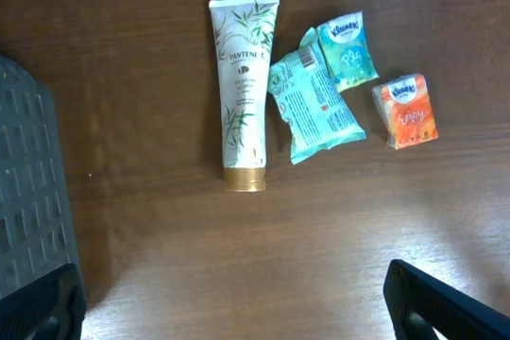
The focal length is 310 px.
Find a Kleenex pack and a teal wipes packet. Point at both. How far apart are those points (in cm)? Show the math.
Kleenex pack: at (348, 49), depth ≈ 32.2 cm
Teal wipes packet: at (315, 108), depth ≈ 32.6 cm
Gap in the image plane ≈ 7.0 cm
Depth gap = 32.6 - 32.2 = 0.4 cm
Distance = √(gap in the image plane² + depth gap²) = √(7.0² + 0.4²) = 7.0 cm
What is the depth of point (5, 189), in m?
0.248
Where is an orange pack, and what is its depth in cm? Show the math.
Location: (408, 111)
Opposite edges: (396, 79), (415, 144)
Size in pixels = √((415 - 396)² + (144 - 79)²) = 68 px
Real size ≈ 7.6 cm
Distance from the camera = focal length × real size / size in pixels = 310 × 7.6 / 68 = 34.6 cm
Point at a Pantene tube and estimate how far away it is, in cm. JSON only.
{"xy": [243, 94], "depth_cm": 32.1}
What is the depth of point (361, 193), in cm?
38.2
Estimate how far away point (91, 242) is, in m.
0.390
